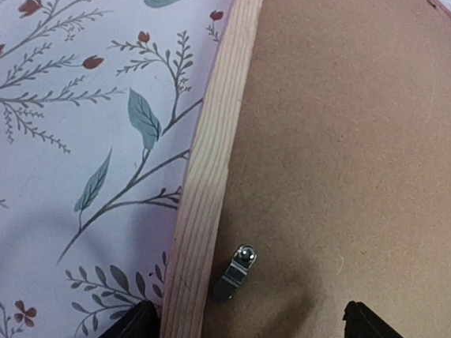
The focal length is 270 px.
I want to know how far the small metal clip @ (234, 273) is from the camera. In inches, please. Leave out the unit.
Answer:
3.9
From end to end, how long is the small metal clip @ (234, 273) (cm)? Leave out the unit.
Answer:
2.5
